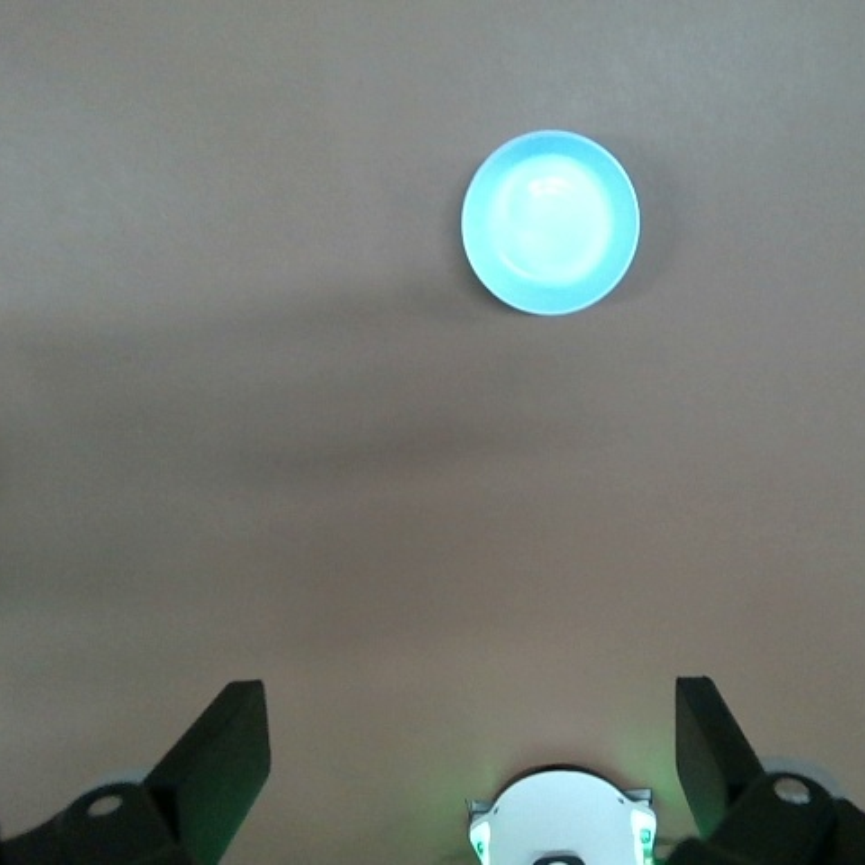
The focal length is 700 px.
The z-distance from the camera to the blue bowl is 501 millimeters.
The blue bowl is roughly 123 millimeters across.
